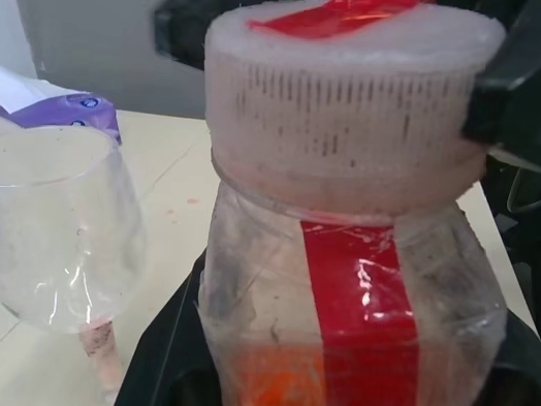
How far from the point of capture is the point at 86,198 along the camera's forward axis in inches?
6.98

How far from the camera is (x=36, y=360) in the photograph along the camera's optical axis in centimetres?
29.8

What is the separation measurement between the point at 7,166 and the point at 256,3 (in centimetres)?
15.4

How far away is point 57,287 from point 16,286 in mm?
16

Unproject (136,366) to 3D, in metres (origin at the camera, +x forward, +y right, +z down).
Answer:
(0.062, -0.020, 0.025)

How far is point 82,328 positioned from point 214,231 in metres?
0.172

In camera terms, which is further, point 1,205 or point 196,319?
point 1,205

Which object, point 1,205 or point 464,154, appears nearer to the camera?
point 464,154

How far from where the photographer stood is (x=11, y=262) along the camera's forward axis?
0.174 metres

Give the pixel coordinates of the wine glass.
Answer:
(49, 230)

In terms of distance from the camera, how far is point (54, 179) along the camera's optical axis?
0.181 meters

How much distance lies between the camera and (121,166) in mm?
198

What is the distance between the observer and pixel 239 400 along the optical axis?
0.060m

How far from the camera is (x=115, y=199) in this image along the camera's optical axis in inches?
7.55

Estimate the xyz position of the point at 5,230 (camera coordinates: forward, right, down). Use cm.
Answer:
(16.6, -10.4, 1.1)

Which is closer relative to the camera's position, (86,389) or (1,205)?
(1,205)

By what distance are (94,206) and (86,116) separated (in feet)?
1.480

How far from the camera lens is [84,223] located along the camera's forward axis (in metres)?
0.179
